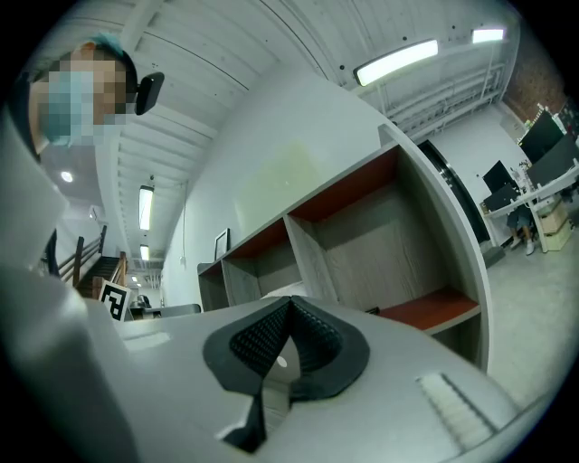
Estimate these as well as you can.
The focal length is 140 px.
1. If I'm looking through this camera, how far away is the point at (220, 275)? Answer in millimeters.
Approximately 674 millimeters.
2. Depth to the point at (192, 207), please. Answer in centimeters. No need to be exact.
Approximately 134 centimeters.
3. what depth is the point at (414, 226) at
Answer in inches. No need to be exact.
Approximately 9 inches.
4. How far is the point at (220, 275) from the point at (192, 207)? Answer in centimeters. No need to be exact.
Approximately 111 centimeters.
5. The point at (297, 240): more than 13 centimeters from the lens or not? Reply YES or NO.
YES.
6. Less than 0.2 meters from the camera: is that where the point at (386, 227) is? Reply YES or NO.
NO.
